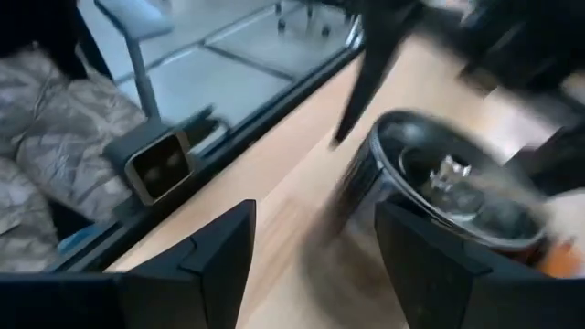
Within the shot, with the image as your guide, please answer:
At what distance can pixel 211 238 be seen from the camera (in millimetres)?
74

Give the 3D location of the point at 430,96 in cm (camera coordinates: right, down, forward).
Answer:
(14.4, -7.0, 30.5)

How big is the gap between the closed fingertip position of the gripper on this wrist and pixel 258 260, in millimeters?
92

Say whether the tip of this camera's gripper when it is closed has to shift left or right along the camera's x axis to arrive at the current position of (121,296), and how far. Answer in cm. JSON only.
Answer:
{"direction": "left", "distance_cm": 3.1}

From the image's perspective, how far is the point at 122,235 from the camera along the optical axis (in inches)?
7.39

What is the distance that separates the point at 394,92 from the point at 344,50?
3.81 inches

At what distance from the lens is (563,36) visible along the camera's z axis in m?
0.129

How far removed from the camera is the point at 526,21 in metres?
0.133

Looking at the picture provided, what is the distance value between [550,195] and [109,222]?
9.74 inches

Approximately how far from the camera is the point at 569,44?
0.424 ft

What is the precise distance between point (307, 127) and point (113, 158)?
15.6cm

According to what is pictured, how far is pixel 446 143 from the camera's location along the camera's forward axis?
14.6cm

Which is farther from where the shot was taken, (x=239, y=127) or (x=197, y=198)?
(x=239, y=127)

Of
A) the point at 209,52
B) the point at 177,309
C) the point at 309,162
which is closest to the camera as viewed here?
the point at 177,309

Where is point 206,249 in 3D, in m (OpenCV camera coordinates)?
(-0.020, 0.020, 0.068)

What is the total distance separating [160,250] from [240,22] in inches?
73.63

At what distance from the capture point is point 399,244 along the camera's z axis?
0.087 metres

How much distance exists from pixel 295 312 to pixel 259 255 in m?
0.041

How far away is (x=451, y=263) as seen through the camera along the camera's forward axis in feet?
0.212

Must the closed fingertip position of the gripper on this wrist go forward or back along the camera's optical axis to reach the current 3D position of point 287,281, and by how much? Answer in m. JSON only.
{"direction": "forward", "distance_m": 0.067}

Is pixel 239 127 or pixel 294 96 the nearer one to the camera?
pixel 239 127

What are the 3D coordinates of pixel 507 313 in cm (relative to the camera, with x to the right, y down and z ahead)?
(3.7, 2.6, 5.0)

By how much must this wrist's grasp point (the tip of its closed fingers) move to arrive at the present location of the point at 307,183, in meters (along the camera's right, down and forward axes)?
(0.001, -0.004, 0.117)

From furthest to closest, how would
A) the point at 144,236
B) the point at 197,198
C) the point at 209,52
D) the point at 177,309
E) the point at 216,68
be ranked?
1. the point at 209,52
2. the point at 216,68
3. the point at 197,198
4. the point at 144,236
5. the point at 177,309

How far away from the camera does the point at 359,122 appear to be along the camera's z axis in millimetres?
275

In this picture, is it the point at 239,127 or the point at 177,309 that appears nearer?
the point at 177,309

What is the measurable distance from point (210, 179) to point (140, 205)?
5.2 cm
